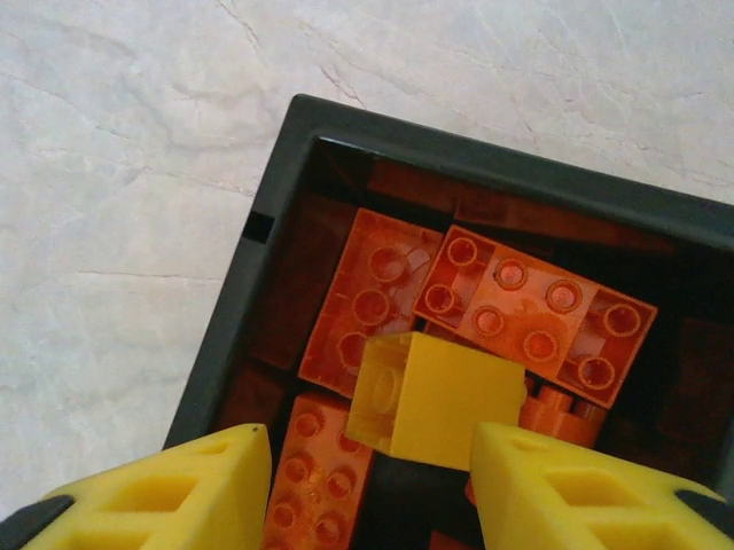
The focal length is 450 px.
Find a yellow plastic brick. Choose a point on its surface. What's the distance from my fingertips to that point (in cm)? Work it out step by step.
Where the fingertips would meet: pixel (368, 446), depth ≈ 9.3 cm
Yellow plastic brick: pixel (424, 390), depth ≈ 12.0 cm
Ahead = object depth - fingertip depth = 12.0 - 9.3 = 2.7 cm
Right of the fingertips ≈ 1.5 cm
Down from the fingertips ≈ -0.5 cm
Distance = √(ahead² + right² + down²) = √(2.7² + 1.5² + (-0.5)²) = 3.1 cm
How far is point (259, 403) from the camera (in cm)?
13.5
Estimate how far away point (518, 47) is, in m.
0.181
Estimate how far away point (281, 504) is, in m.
0.159
